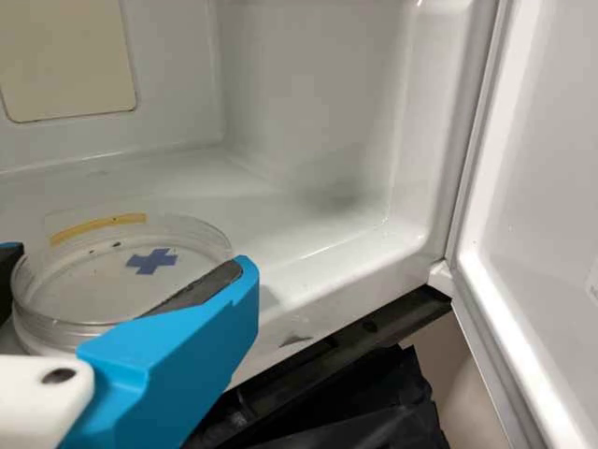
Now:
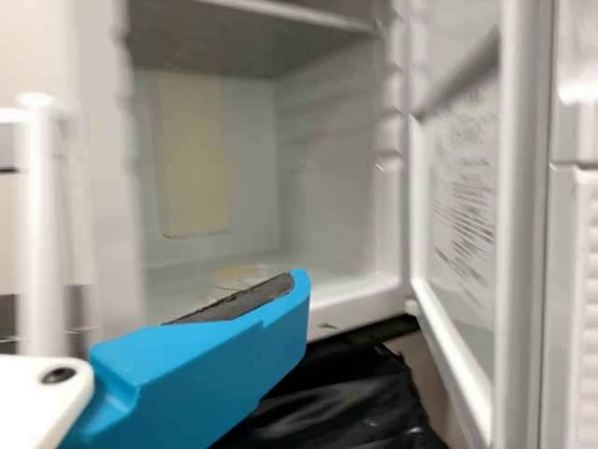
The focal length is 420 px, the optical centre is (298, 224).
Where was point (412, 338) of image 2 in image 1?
[438, 320]
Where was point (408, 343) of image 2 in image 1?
[429, 327]
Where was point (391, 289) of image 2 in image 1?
[411, 252]
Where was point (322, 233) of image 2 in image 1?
[290, 123]
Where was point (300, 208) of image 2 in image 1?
[253, 73]
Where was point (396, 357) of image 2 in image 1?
[408, 355]
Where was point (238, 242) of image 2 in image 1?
[151, 128]
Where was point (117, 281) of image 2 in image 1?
out of view
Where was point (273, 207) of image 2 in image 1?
[207, 68]
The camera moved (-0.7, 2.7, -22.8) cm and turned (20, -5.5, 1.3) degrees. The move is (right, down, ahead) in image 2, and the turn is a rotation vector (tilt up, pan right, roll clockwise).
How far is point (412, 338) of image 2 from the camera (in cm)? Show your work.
Same point in image 1: (438, 320)
Lens distortion: small
With the camera's turn undone = (438, 320) rotated by (-20, 5.5, -1.3) degrees = (517, 499)
Disparity in y = 499 - 338 = 161 px
Pixels from centre = 499 - 224 = 275 px
Depth = (focal length × move down - pixels from centre × move ahead) / disparity = (420 × 2.7 - 275 × (-22.8)) / 161 = (1134 - (-6270)) / 161 = 7404 / 161 = 46.0 cm
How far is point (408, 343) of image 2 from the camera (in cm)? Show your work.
Same point in image 1: (429, 327)
Lens distortion: small
With the camera's turn undone = (429, 327) rotated by (-20, 5.5, -1.3) degrees = (507, 509)
Disparity in y = 509 - 343 = 166 px
Pixels from centre = 509 - 224 = 285 px
Depth = (focal length × move down - pixels from centre × move ahead) / disparity = (420 × 2.7 - 285 × (-22.8)) / 166 = (1134 - (-6498)) / 166 = 7632 / 166 = 46.0 cm
